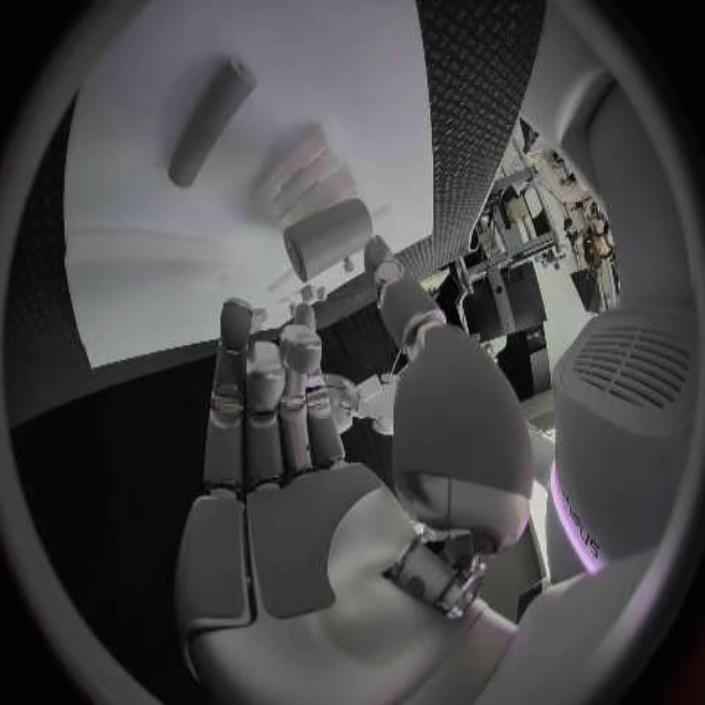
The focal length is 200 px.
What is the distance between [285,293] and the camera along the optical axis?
11.85 inches

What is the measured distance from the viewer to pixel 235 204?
0.360ft

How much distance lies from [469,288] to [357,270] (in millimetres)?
949

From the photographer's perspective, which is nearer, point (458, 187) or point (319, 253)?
point (319, 253)

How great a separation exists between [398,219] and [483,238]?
171.1cm

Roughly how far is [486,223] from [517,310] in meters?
0.471

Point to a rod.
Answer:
(210, 121)

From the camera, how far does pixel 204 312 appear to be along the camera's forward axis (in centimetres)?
22.0

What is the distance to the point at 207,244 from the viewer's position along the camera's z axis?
0.128m

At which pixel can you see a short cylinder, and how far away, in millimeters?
(329, 237), 125 millimeters

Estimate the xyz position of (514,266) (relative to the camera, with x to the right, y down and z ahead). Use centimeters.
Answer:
(104.4, -42.5, 92.4)

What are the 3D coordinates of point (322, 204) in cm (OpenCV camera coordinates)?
(-1.9, -8.8, 13.2)

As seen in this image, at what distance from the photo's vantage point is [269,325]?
417 mm

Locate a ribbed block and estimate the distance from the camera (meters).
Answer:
(301, 165), 0.094 meters

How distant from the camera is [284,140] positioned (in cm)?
8.4

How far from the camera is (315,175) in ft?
0.349

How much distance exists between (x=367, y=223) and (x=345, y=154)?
0.143 feet

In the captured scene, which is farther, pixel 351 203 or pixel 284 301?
pixel 284 301

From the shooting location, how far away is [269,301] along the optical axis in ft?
0.986

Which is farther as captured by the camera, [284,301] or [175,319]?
[284,301]
